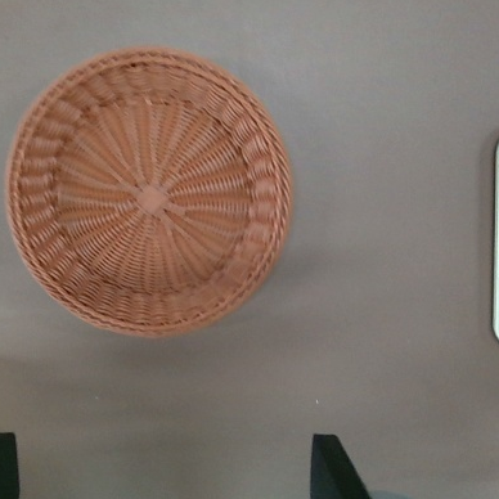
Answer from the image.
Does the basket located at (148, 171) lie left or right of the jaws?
Left.
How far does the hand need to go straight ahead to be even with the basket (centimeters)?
Approx. 40.9 centimeters.
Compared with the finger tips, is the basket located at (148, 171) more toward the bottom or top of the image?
Top.
